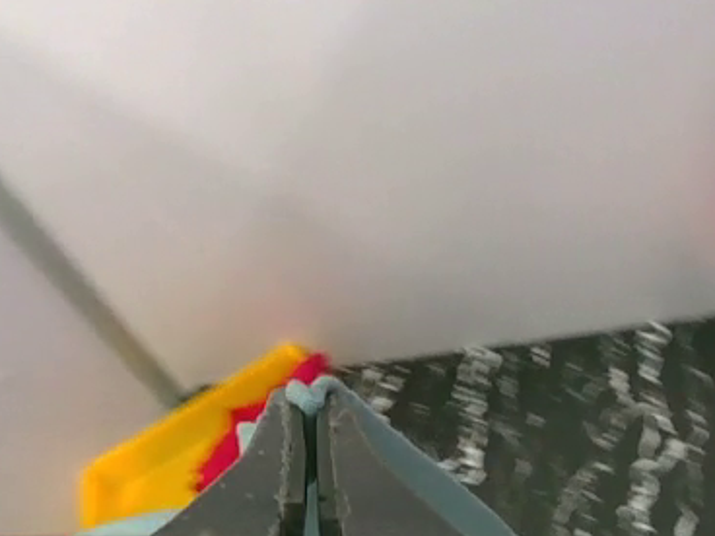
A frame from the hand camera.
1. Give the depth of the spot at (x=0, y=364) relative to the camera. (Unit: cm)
100.6 cm
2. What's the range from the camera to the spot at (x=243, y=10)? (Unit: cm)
77.6 cm
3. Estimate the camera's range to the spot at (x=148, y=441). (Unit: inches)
43.6 in
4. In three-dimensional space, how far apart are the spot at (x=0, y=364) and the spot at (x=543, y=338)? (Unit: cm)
72.3 cm
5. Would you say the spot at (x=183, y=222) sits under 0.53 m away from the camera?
No
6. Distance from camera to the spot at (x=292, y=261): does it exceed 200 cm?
No
